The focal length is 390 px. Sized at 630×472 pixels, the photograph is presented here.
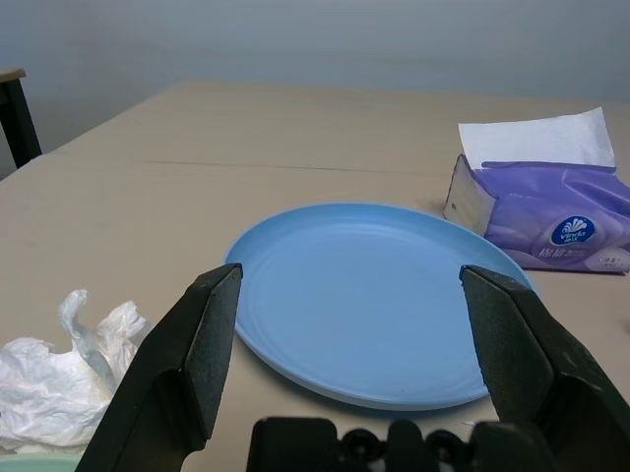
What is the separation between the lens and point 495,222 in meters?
0.27

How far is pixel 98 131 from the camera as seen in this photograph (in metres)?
0.55

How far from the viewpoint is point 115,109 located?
4.206 ft

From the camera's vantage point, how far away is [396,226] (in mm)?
302

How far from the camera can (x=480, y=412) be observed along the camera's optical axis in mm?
178

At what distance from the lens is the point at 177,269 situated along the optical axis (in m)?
0.26

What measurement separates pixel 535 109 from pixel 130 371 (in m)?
0.99

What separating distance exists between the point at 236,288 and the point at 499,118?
0.79 metres

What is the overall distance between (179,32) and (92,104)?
44.0 centimetres

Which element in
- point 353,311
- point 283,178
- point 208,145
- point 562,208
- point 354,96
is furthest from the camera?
point 354,96

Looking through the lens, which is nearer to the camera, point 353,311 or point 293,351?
point 293,351

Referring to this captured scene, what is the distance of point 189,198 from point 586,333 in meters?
0.33

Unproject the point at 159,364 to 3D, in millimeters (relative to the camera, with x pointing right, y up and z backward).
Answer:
(-31, -25, -75)

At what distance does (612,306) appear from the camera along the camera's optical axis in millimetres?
254

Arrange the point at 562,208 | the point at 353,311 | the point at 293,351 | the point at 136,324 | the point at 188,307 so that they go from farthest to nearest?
the point at 562,208
the point at 353,311
the point at 293,351
the point at 136,324
the point at 188,307

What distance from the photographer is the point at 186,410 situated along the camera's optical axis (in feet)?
0.26

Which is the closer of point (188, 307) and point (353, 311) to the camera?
point (188, 307)

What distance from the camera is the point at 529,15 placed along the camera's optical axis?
0.95m

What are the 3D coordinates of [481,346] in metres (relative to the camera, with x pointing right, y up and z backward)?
(0.044, -0.029, -0.103)

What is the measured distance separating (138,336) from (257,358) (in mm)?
60

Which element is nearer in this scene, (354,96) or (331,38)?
(354,96)

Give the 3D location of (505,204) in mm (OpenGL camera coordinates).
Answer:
(129, 23, -264)

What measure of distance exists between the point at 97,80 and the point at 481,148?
52.70 inches
